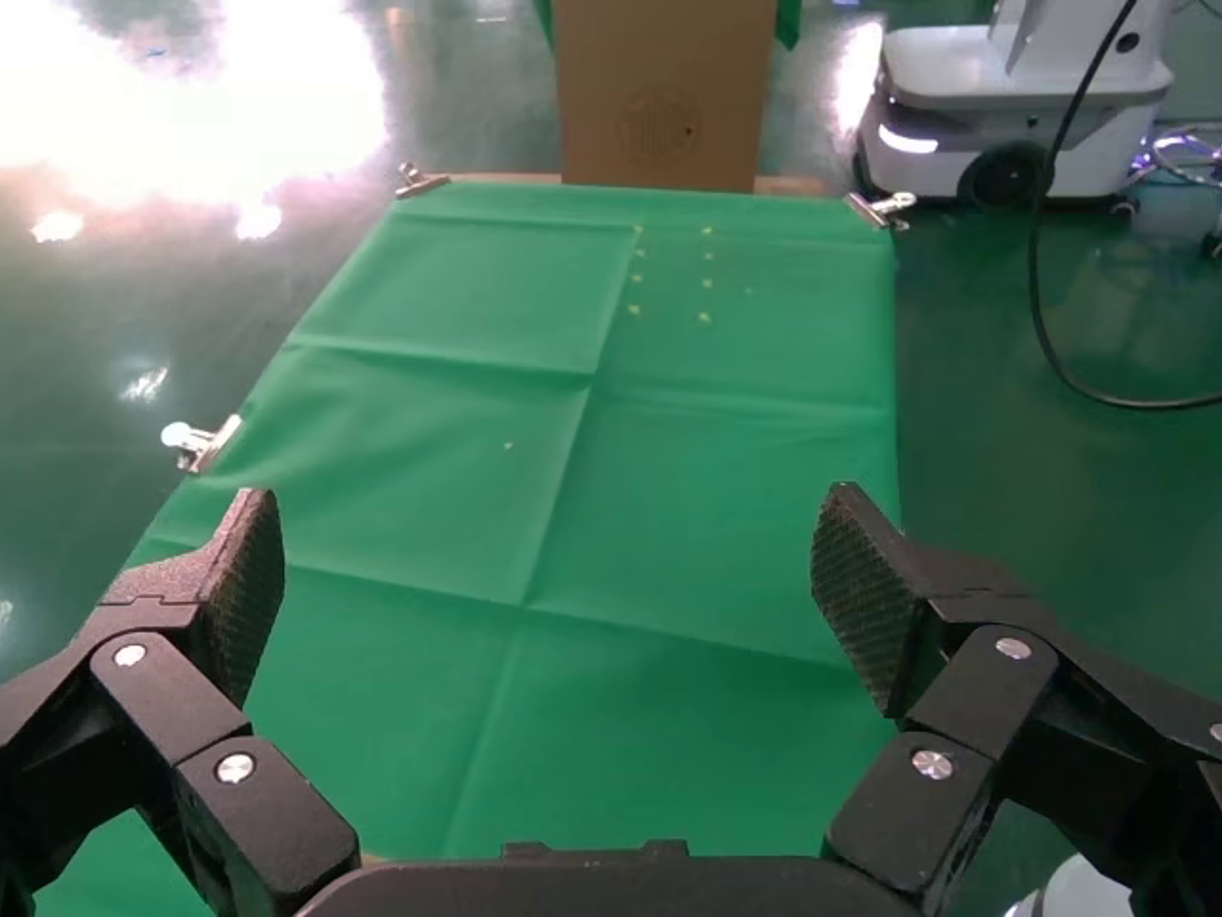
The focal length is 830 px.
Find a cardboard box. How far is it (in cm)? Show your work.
Location: (661, 62)
Edge pixels: (560, 96), (764, 96)
Span in pixels = 764 - 560 = 204 px
Actual span ≈ 38.4 cm
Depth = focal length × actual span / span in pixels = 830 × 38.4 / 204 = 156.2 cm
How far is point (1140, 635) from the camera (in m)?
1.228
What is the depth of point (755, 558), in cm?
64.9
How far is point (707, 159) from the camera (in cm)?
166.3
